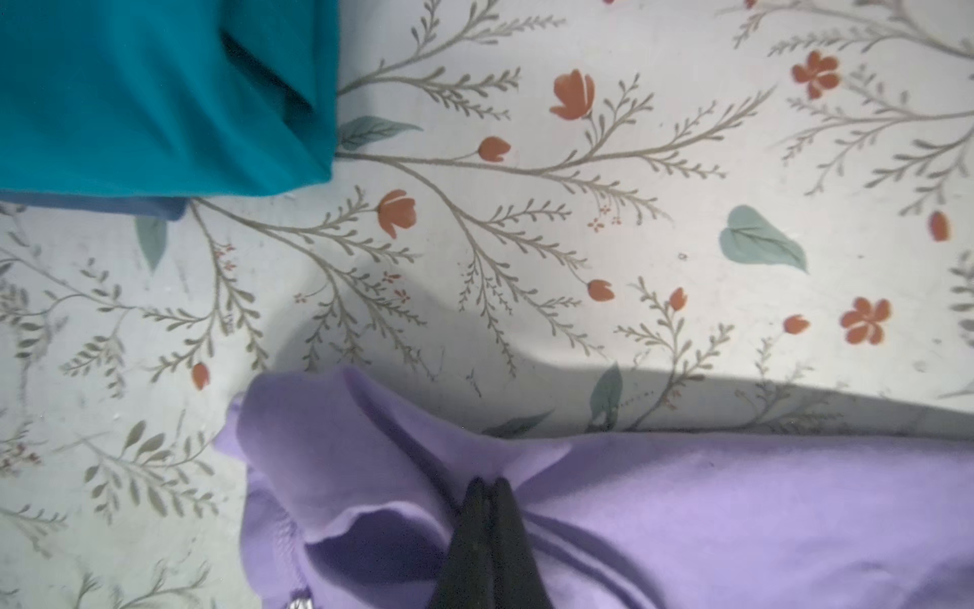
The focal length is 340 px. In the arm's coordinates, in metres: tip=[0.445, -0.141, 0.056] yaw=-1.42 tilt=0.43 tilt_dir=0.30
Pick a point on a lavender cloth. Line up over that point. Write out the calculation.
Lavender cloth: at (874, 521)
Going straight down, the gripper lands at: (490, 440)
Gap right in the picture ≈ 0.130 m
Gap up in the picture ≈ -0.018 m
Picture right, in the arm's axes = (cos(yaw), sin(yaw)) = (cos(-1.42), sin(-1.42)) = (0.150, -0.989)
Picture up, in the arm's axes = (-sin(yaw), cos(yaw)) = (0.989, 0.150)
Move = gap right * picture right + gap up * picture up = 0.130 * (0.150, -0.989) + (-0.018) * (0.989, 0.150) = (0.002, -0.131) m
New position = tip + move = (0.445, -0.141) + (0.002, -0.131) = (0.447, -0.272) m
Length of the move = sqrt(0.002^2 + (-0.131)^2) = 0.131 m
Lined up already (within 0.02 m)? 0.131 >= 0.02, so no
